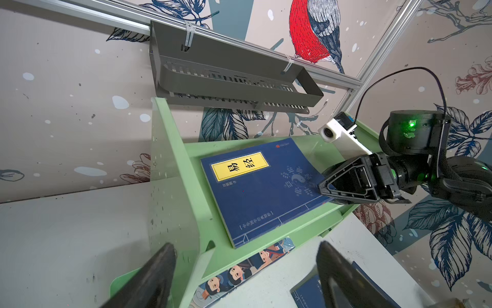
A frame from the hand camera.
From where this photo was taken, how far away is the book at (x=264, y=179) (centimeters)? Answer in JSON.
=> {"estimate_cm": 27.3}
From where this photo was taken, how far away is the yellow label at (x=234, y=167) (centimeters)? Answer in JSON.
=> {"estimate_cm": 27.4}
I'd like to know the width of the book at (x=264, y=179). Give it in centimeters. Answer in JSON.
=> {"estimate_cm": 13.3}
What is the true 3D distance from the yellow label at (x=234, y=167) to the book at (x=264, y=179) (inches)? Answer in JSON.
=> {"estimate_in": 1.9}
